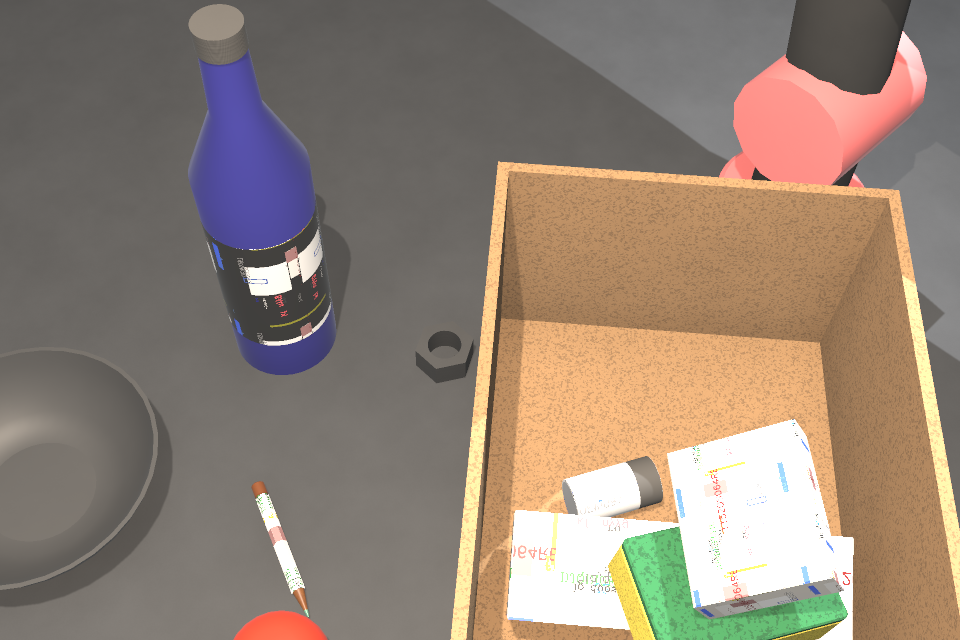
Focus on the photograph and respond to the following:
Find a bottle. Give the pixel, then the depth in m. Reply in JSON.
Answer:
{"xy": [257, 208], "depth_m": 0.679}

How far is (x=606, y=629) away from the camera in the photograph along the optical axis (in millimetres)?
721

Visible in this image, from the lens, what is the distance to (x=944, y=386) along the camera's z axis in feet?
2.74

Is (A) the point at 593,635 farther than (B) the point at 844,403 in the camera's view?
No

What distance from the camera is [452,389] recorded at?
2.712 feet

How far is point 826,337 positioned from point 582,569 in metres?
0.29

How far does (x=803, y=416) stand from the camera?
2.672 ft

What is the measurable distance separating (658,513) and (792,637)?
0.517ft

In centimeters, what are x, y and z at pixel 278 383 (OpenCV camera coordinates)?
(-15.0, 4.7, 82.7)

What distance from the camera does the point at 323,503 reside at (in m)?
0.77

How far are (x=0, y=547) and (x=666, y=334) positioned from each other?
0.50m

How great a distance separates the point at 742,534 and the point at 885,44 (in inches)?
13.87

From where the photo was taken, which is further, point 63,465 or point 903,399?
point 63,465

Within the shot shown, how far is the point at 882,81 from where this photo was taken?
2.505 feet

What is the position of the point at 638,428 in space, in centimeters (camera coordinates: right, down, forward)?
(11.5, 7.9, 80.7)

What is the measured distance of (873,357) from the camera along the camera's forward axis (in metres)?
0.72

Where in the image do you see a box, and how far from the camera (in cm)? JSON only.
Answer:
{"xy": [753, 521], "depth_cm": 59.5}

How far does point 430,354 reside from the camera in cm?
82.0

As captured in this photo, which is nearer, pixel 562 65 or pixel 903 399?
pixel 903 399
